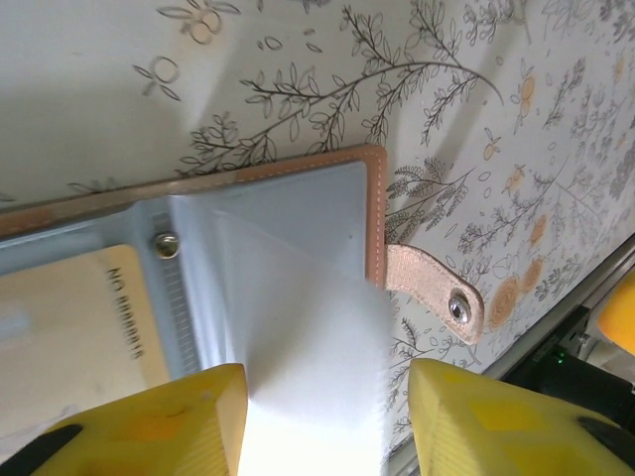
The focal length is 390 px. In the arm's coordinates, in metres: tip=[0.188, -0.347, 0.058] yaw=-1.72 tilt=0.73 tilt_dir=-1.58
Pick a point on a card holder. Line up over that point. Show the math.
Card holder: pixel (288, 229)
Spot straight below the gripper: (240, 313)
Error right in the image: about 0.014 m
Error up in the image: about 0.026 m
Image right, in the arm's axes = (cos(yaw), sin(yaw)) = (cos(-1.72), sin(-1.72)) = (-0.149, -0.989)
Image up, in the arm's axes = (-sin(yaw), cos(yaw)) = (0.989, -0.149)
Move = error right * image right + error up * image up = 0.014 * (-0.149, -0.989) + 0.026 * (0.989, -0.149) = (0.024, -0.018) m
Goal = tip + move = (0.188, -0.347) + (0.024, -0.018) = (0.212, -0.365) m
Distance to move = sqrt(0.024^2 + (-0.018)^2) = 0.030 m
Lined up already (within 0.02 m)? 0.030 >= 0.02, so no
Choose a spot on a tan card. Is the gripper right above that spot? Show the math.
Tan card: pixel (69, 317)
Spot straight below the gripper: (240, 313)
Error right in the image: about -0.045 m
Error up in the image: about 0.022 m
Image right, in the arm's axes = (cos(yaw), sin(yaw)) = (cos(-1.72), sin(-1.72)) = (-0.149, -0.989)
Image up, in the arm's axes = (-sin(yaw), cos(yaw)) = (0.989, -0.149)
Move = error right * image right + error up * image up = -0.045 * (-0.149, -0.989) + 0.022 * (0.989, -0.149) = (0.028, 0.041) m
Goal = tip + move = (0.188, -0.347) + (0.028, 0.041) = (0.216, -0.306) m
Distance to move = sqrt(0.028^2 + 0.041^2) = 0.050 m
Lined up (within 0.02 m)? 0.050 >= 0.02, so no
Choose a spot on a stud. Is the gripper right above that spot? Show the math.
Stud: pixel (459, 308)
Spot straight below the gripper: (240, 313)
Error right in the image: about 0.059 m
Error up in the image: about -0.004 m
Image right, in the arm's axes = (cos(yaw), sin(yaw)) = (cos(-1.72), sin(-1.72)) = (-0.149, -0.989)
Image up, in the arm's axes = (-sin(yaw), cos(yaw)) = (0.989, -0.149)
Move = error right * image right + error up * image up = 0.059 * (-0.149, -0.989) + (-0.004) * (0.989, -0.149) = (-0.013, -0.058) m
Goal = tip + move = (0.188, -0.347) + (-0.013, -0.058) = (0.175, -0.405) m
Distance to move = sqrt((-0.013)^2 + (-0.058)^2) = 0.059 m
Lined up (within 0.02 m)? 0.059 >= 0.02, so no
